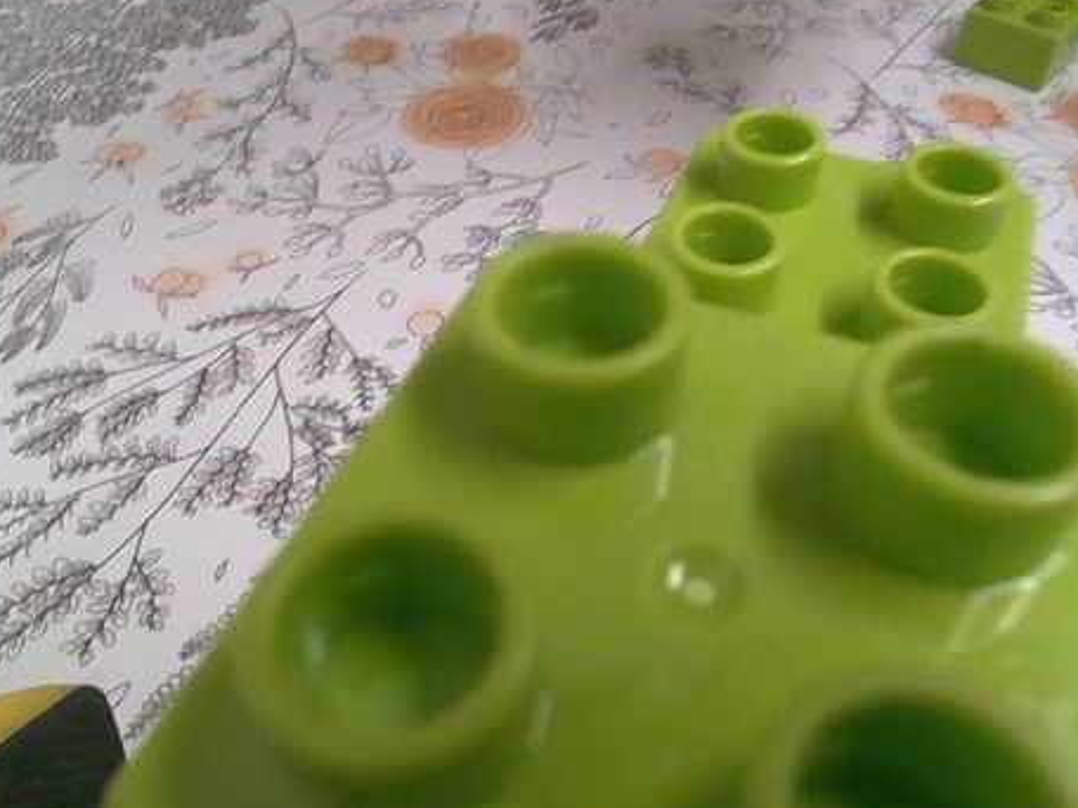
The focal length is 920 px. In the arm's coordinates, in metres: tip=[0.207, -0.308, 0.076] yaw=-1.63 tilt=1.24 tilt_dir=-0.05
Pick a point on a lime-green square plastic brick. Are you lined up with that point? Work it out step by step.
Lime-green square plastic brick: pixel (1024, 31)
Spot straight below the gripper: (564, 725)
Gap right in the picture ≈ 0.151 m
Gap up in the picture ≈ 0.248 m
Picture right, in the arm's axes = (cos(yaw), sin(yaw)) = (cos(-1.63), sin(-1.63)) = (-0.059, -0.998)
Picture up, in the arm's axes = (-sin(yaw), cos(yaw)) = (0.998, -0.059)
Move = gap right × picture right + gap up × picture up = 0.151 × (-0.059, -0.998) + 0.248 × (0.998, -0.059) = (0.239, -0.165) m
New position = tip + move = (0.207, -0.308) + (0.239, -0.165) = (0.446, -0.473) m
Length of the move = √(0.239² + (-0.165)²) = 0.290 m
Lined up (within 0.02 m)? 0.290 ≥ 0.02, so no
